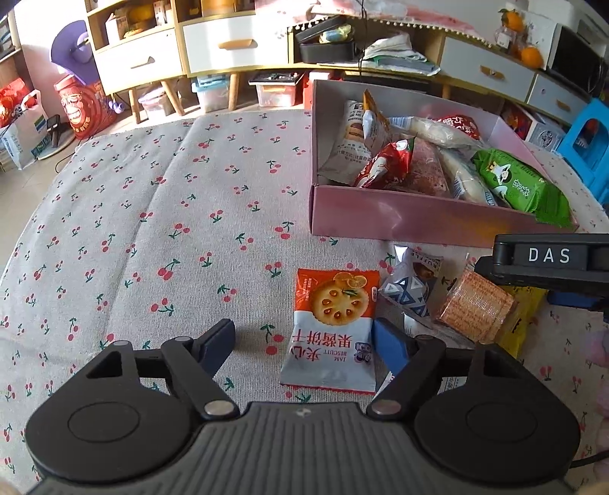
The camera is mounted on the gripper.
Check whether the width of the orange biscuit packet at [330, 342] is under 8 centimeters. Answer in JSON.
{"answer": true}
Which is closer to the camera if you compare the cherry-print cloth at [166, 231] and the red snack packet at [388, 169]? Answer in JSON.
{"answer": "red snack packet"}
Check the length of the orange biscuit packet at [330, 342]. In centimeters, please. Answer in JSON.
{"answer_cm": 6.1}
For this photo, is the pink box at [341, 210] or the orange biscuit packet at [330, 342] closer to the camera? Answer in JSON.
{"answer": "orange biscuit packet"}
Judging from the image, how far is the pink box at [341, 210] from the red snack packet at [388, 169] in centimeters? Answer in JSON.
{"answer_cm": 4.1}
